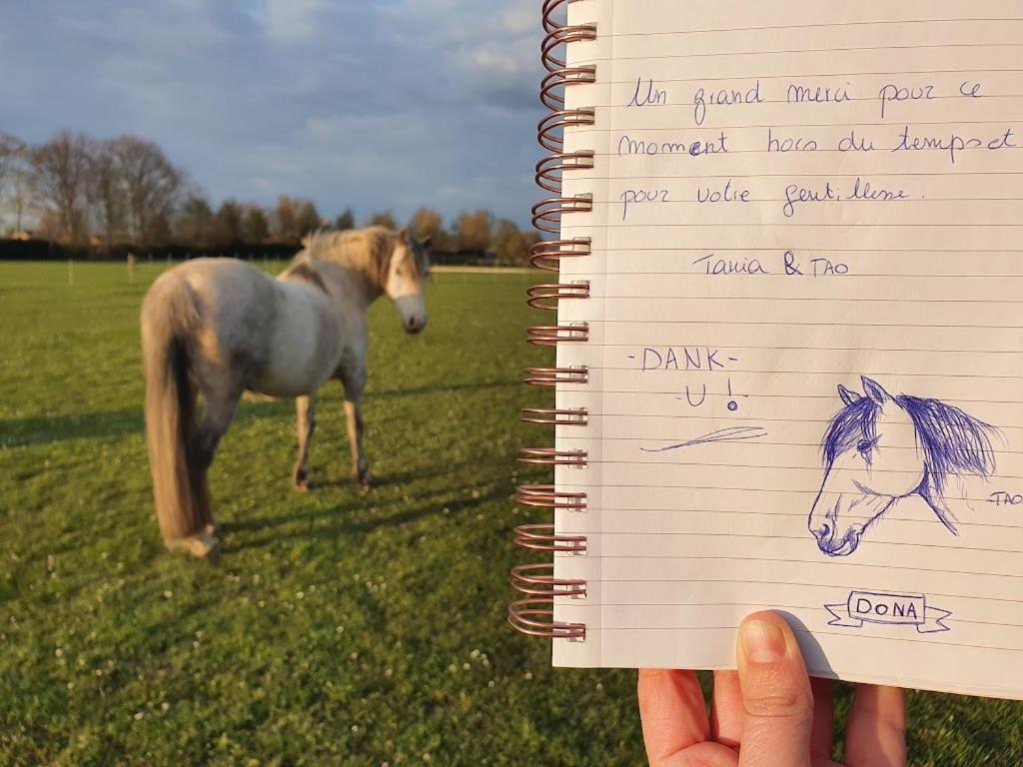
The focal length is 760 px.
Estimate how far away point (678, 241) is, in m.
1.360
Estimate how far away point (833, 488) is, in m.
1.354
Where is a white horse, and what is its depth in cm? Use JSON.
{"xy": [261, 356], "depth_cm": 354.4}
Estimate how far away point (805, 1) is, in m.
1.331
